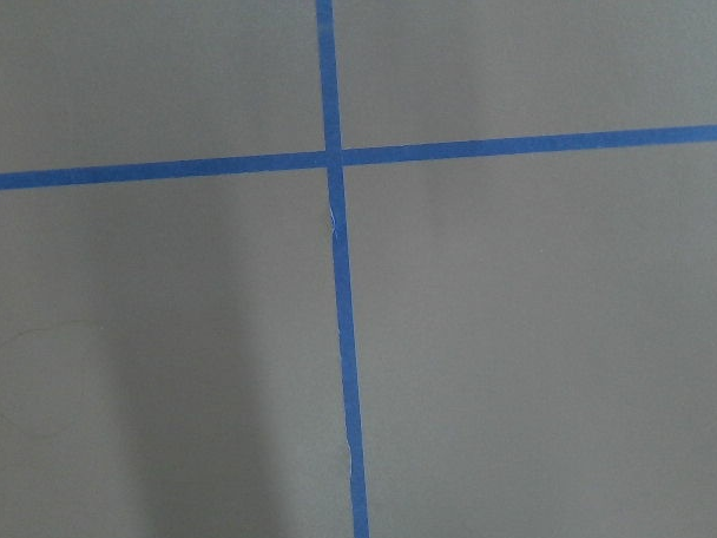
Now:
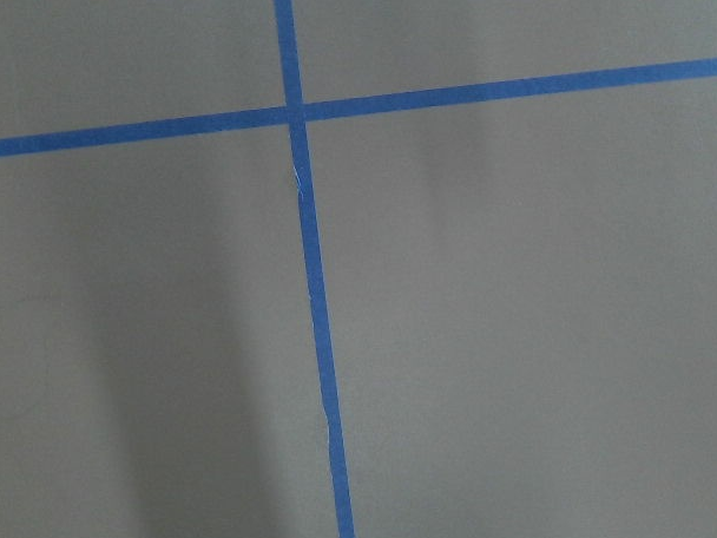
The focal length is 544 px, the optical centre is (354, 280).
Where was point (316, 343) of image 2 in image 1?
[343, 376]
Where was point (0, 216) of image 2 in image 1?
[48, 242]
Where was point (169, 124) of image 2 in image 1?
[214, 163]
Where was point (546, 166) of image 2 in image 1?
[567, 217]
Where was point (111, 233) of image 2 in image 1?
[153, 262]
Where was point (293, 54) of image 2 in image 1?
[334, 103]
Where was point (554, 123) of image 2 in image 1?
[576, 177]
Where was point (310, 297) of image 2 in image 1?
[339, 332]
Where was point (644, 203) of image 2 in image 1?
[658, 255]
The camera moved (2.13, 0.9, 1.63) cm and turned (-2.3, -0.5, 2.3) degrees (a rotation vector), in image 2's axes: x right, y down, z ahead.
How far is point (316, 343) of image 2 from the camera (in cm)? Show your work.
Same point in image 1: (343, 376)
Lens distortion: small
With the camera's turn undone = (343, 376) rotated by (2.3, 0.5, -2.3) degrees = (351, 354)
Shift in x = 351 - 316 = 35 px
Pixels from centre = 351 - 354 = -3 px
Depth = (focal length * move right - pixels from centre * move ahead) / shift = (544 * 2.13 - (-3) * 1.63) / 35 = (1158.72 - (-4.89)) / 35 = 1163.61 / 35 = 33.2 cm
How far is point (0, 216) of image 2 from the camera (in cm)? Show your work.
Same point in image 1: (48, 242)
Lens distortion: small
With the camera's turn undone = (48, 242) rotated by (2.3, 0.5, -2.3) degrees = (52, 232)
Shift in x = 52 - 0 = 52 px
Pixels from centre = 52 - 354 = -302 px
Depth = (focal length * move right - pixels from centre * move ahead) / shift = (544 * 2.13 - (-302) * 1.63) / 52 = (1158.72 - (-492.26)) / 52 = 1650.98 / 52 = 31.7 cm
